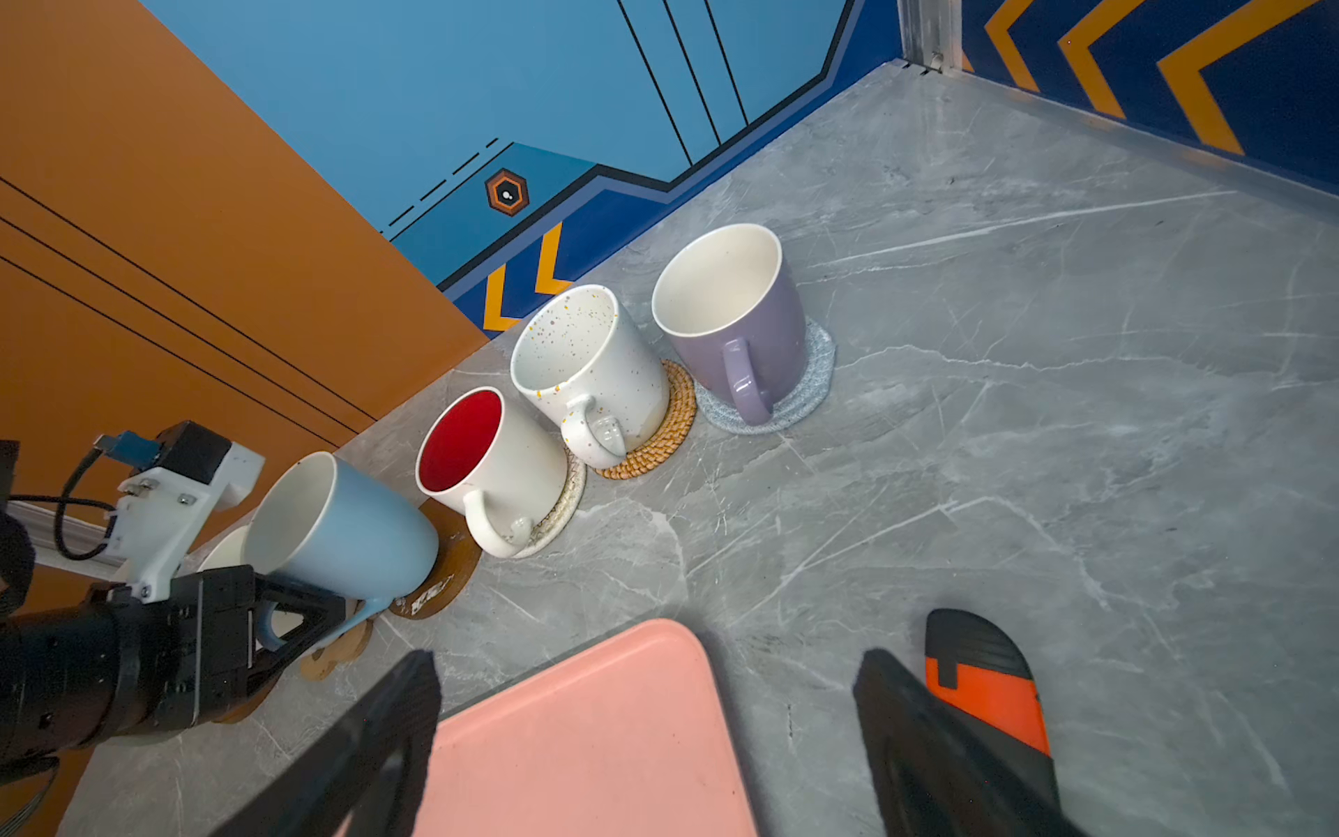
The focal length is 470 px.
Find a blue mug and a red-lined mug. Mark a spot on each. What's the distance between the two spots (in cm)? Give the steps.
Blue mug: at (347, 528), depth ≈ 31.7 cm
Red-lined mug: at (501, 464), depth ≈ 32.2 cm
Offset across the image ≈ 10.9 cm
Depth offset = 32.2 - 31.7 = 0.5 cm
Distance = sqrt(offset across the image^2 + depth offset^2) = sqrt(10.9^2 + 0.5^2) = 10.9 cm
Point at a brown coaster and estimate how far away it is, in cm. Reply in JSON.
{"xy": [445, 581], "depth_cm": 38.2}
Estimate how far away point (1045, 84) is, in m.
0.42
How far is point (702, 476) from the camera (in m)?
0.33
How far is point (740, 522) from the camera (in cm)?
29.8
